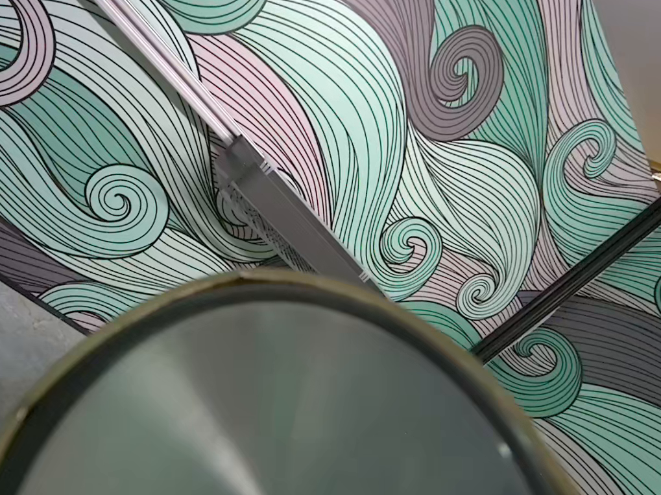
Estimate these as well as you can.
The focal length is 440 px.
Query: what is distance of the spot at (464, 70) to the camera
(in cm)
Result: 71.8
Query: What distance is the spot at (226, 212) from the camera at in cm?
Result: 70.8
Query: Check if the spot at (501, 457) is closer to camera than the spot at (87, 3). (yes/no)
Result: Yes
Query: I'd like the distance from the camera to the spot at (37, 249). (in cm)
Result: 61.4
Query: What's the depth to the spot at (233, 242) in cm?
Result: 73.9
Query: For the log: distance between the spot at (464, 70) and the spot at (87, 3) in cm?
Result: 56.4
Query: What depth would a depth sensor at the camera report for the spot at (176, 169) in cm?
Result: 64.1
